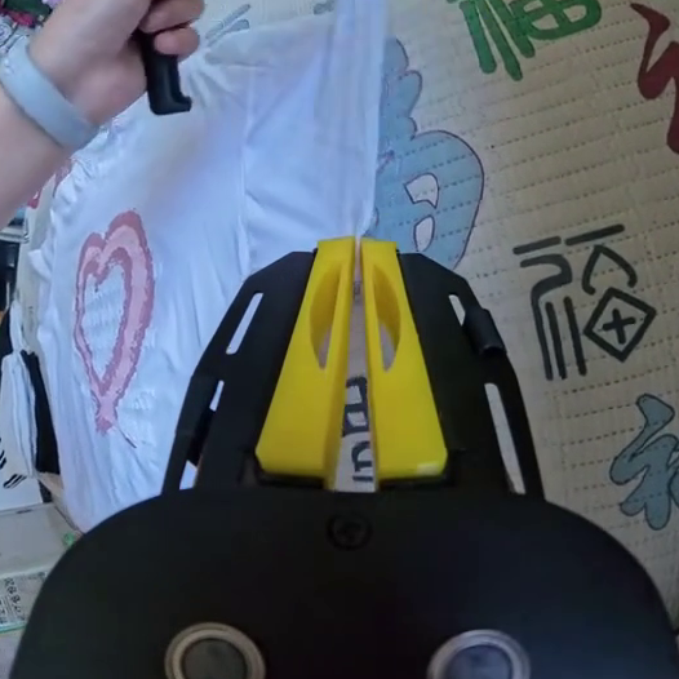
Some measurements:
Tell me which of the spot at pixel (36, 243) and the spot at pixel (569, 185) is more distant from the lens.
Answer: The spot at pixel (36, 243).
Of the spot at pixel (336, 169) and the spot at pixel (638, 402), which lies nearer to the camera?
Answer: The spot at pixel (638, 402).
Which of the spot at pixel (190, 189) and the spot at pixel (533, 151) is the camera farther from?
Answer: The spot at pixel (190, 189).
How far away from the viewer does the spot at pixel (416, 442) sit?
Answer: 6.7 cm.
